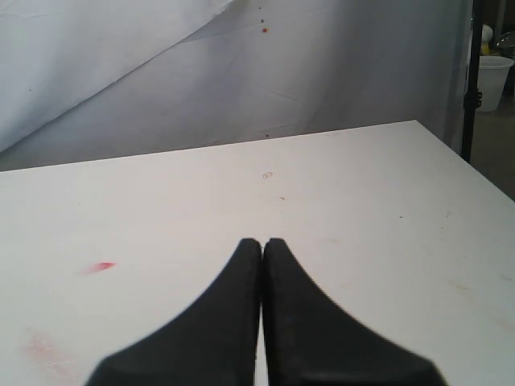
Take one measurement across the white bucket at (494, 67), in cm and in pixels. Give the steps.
True size ≈ 34.2 cm
Edges: (492, 110), (497, 56)
Apparent size = √((497 - 492)² + (110 - 56)²) = 54 px
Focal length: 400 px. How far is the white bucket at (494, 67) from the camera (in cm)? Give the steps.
Depth = focal length · true size / apparent size = 400 · 34.2 / 54 = 253.3 cm
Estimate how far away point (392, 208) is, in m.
0.48
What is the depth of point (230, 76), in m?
0.92
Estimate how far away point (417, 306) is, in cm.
35.2
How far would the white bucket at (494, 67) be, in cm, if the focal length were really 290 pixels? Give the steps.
Depth = focal length · true size / apparent size = 290 · 34.2 / 54 = 183.7 cm
